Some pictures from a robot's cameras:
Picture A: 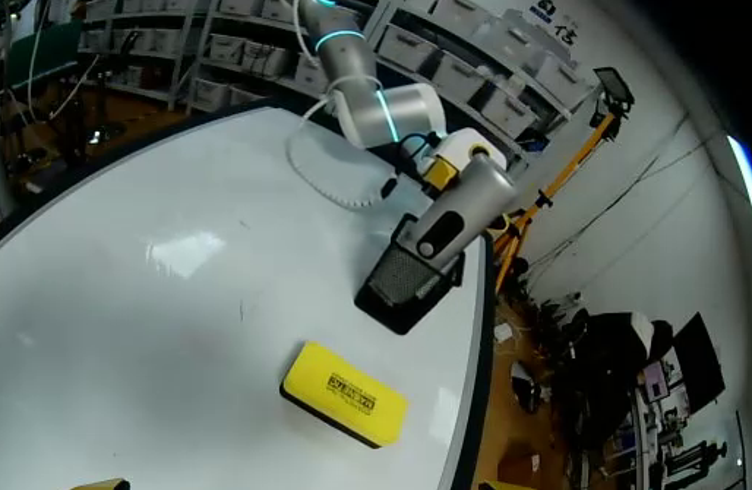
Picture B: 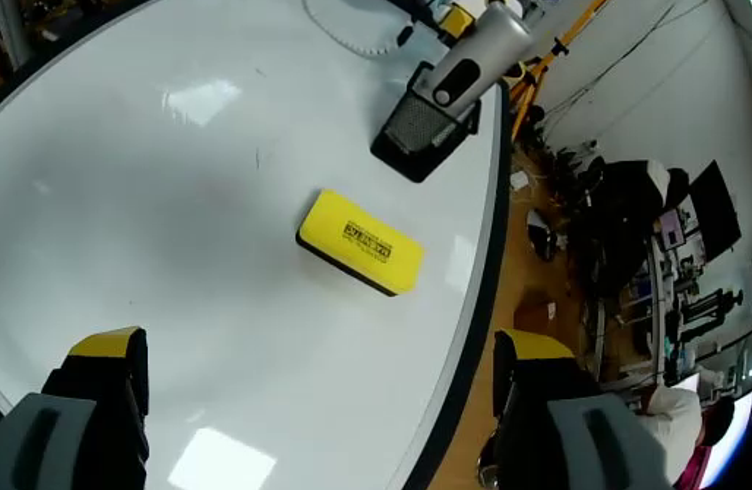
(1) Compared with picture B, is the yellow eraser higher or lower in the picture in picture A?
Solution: lower
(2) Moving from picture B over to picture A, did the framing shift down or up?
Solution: up
